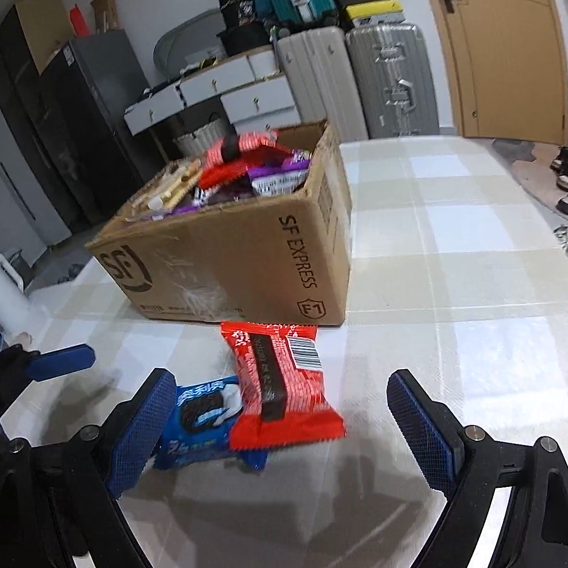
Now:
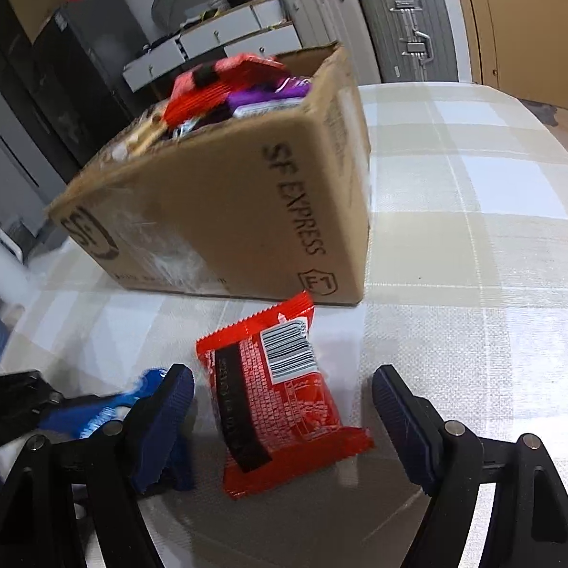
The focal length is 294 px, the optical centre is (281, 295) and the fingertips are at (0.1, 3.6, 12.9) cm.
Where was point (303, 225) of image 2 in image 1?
[302, 267]
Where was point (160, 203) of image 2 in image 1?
[199, 249]
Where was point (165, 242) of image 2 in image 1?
[197, 279]
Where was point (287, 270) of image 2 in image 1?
[289, 300]
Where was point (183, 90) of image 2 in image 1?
[214, 164]
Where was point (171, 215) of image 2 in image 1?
[207, 258]
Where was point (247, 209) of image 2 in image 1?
[264, 256]
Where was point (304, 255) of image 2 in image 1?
[302, 288]
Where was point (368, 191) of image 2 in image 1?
[349, 241]
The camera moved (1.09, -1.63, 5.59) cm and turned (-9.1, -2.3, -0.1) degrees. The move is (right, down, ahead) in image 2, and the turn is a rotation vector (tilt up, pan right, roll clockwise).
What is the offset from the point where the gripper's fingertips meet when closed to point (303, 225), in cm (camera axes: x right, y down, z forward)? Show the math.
Match in image 1: (302, 267)
Lens distortion: small
With the camera's turn undone = (302, 267) rotated by (9.1, 2.3, 0.1) degrees = (315, 219)
Disparity in x = 315 − 303 = 12 px
Pixels from centre = 315 − 281 = 34 px
Depth = (focal length × move right − pixels from centre × move ahead) ÷ disparity = (294 × 1.09 − 34 × 5.59) ÷ 12 = (320.46 − 190.06) ÷ 12 = 130.4 ÷ 12 = 10.9 cm
Right of the camera = (x − centre x) × depth ÷ focal length = (303 − 281) × 10.9 ÷ 294 = 0.8 cm
Down from the camera = (y − centre y) × depth ÷ focal length = (225 − 295) × 10.9 ÷ 294 = -2.6 cm
Offset = (right, down, depth) − fingertips = (0.8, -2.6, 10.9) − (0.1, 3.6, 12.9) = (0.7, -6.2, -2.0) cm
Between the fingers? no
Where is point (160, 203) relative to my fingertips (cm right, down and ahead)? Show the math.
Match in image 1: (199, 249)
Lens distortion: too large to triangulate
Depth by eye ≈ 12.7 cm
Right of the camera ≈ -5.8 cm
Down from the camera ≈ -4.4 cm
Offset = (right, down, depth) − fingertips = (-5.8, -4.4, 12.7) − (0.1, 3.6, 12.9) = (-5.9, -8.0, -0.2) cm
Between the fingers? no
